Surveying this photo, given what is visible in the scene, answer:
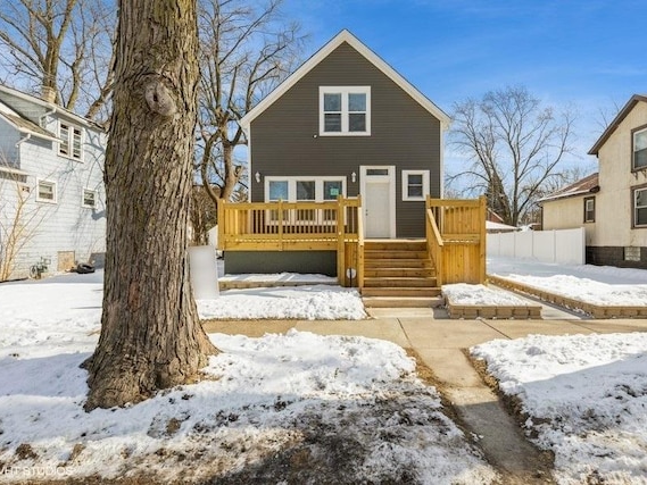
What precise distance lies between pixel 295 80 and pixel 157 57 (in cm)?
1035

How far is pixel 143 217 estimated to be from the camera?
3.03 metres

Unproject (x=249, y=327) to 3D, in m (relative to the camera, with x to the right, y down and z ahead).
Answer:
(-1.04, 1.21, 5.47)

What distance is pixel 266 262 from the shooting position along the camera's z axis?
986cm

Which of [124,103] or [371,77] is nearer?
[124,103]

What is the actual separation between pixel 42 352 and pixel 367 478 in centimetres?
351

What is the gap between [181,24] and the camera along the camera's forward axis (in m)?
3.12

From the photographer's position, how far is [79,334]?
4882 mm

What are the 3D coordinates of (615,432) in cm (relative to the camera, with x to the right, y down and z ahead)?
(190, 123, 241)

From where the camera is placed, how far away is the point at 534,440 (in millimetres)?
2443

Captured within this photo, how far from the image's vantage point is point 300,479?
2.09 metres

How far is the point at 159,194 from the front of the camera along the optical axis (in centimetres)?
306

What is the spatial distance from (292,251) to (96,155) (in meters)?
13.5

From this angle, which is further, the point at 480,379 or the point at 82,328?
the point at 82,328

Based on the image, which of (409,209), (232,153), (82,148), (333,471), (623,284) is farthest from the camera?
(232,153)

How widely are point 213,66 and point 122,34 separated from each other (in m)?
20.3

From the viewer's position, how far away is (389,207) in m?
12.5

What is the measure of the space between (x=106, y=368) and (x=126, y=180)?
145 cm

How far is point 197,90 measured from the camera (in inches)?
133

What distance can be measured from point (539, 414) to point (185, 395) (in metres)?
2.57

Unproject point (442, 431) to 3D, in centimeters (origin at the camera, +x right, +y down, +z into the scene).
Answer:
(78, 124, 248)

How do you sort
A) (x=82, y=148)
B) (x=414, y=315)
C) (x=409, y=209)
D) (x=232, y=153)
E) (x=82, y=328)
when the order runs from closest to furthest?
(x=82, y=328) → (x=414, y=315) → (x=409, y=209) → (x=82, y=148) → (x=232, y=153)

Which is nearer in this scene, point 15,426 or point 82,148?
point 15,426
